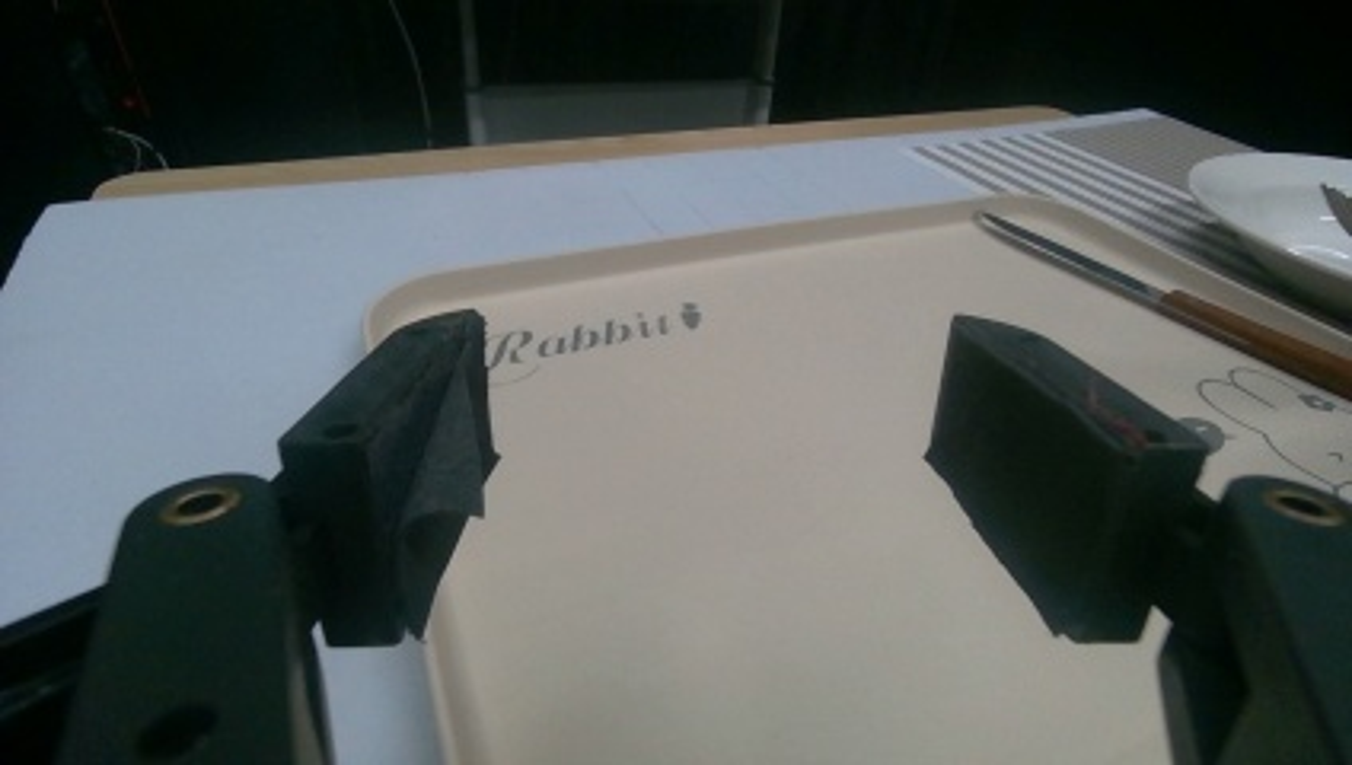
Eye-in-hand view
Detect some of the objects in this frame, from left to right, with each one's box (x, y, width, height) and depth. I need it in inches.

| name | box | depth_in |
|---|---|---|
| beige tray | [367, 198, 985, 567] | 8.0 |
| chair | [459, 0, 322, 143] | 63.0 |
| striped placemat | [912, 115, 363, 178] | 19.2 |
| knife with wooden handle | [976, 210, 376, 192] | 11.2 |
| white plate | [1189, 153, 163, 163] | 15.9 |

